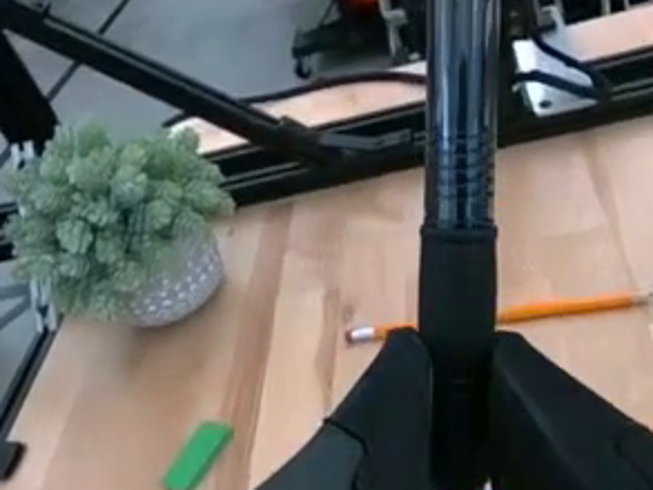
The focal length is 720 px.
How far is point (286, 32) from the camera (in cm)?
320.0
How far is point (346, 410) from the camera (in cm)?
7.8
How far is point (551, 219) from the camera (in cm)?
50.3
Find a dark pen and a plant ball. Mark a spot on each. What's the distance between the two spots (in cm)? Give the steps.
Dark pen: at (460, 125), depth: about 9.9 cm
Plant ball: at (119, 219), depth: about 45.7 cm
Gap across the image: about 17.9 cm
Depth gap = 45.7 - 9.9 = 35.8 cm
Straight-line distance = sqrt(gap across the image^2 + depth gap^2) = sqrt(17.9^2 + 35.8^2) = 40.0 cm
